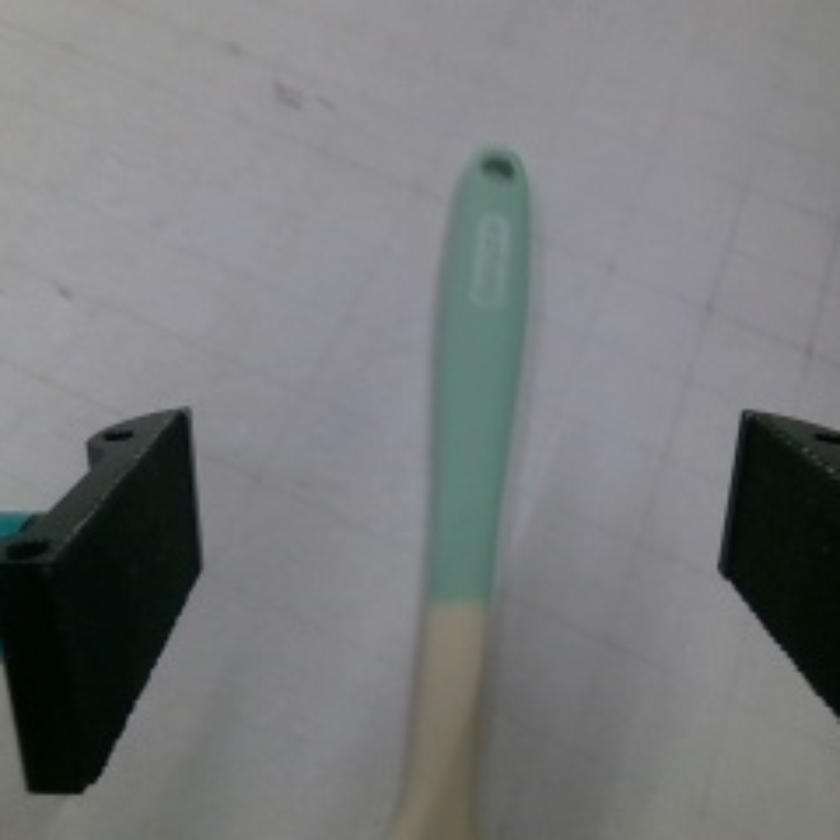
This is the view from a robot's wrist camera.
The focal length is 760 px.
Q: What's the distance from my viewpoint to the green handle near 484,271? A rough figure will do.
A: The camera sees the green handle near 484,271 at a depth of 7 in.
